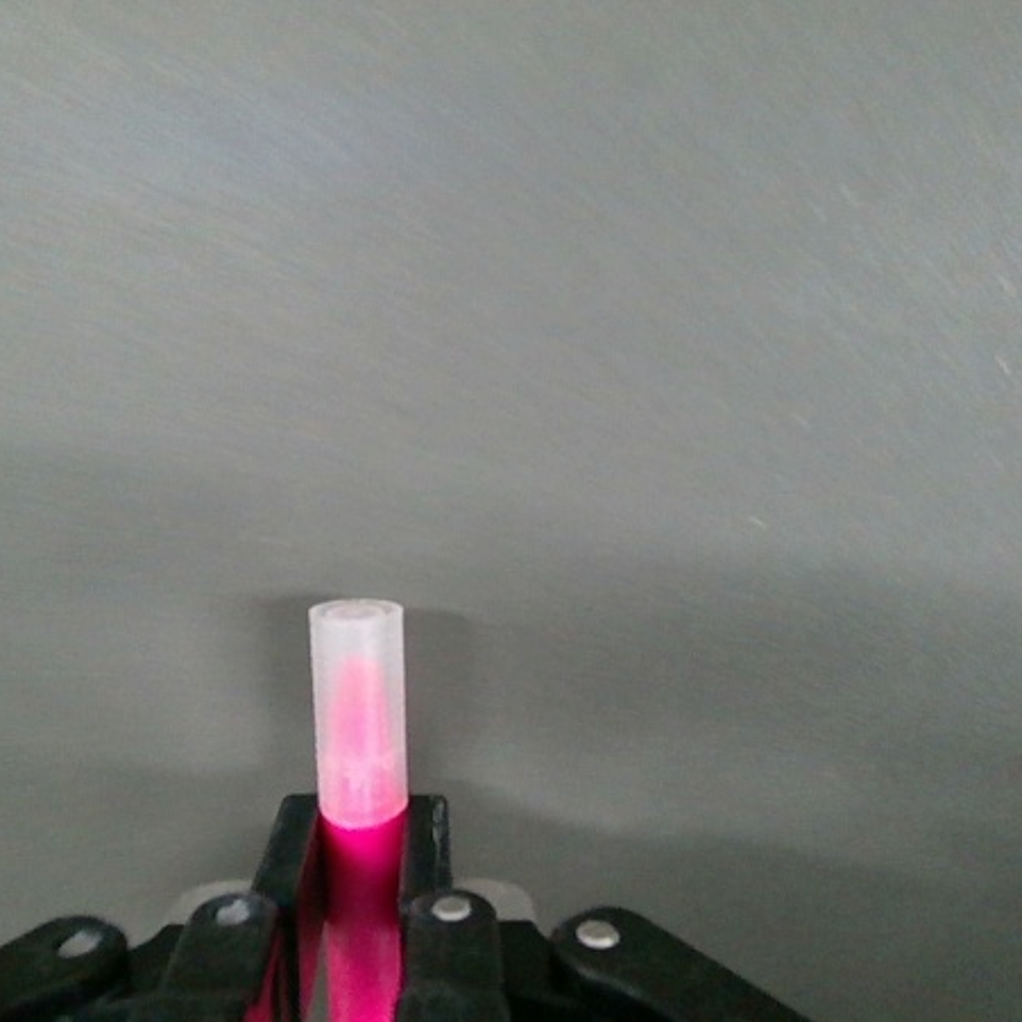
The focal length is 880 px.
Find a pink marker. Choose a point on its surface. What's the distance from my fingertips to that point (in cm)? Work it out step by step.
Where the fingertips would meet: pixel (366, 885), depth ≈ 16.4 cm
Pink marker: pixel (356, 635), depth ≈ 13.5 cm
Forward = object depth - fingertip depth = 13.5 - 16.4 = -2.9 cm
Right of the fingertips ≈ 0.0 cm
Down from the fingertips ≈ -5.0 cm
Total distance = √(forward² + right² + down²) = √((-2.9)² + 0.0² + (-5.0)²) = 5.8 cm
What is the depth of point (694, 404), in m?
0.157
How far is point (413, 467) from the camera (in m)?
0.160
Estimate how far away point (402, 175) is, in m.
0.151
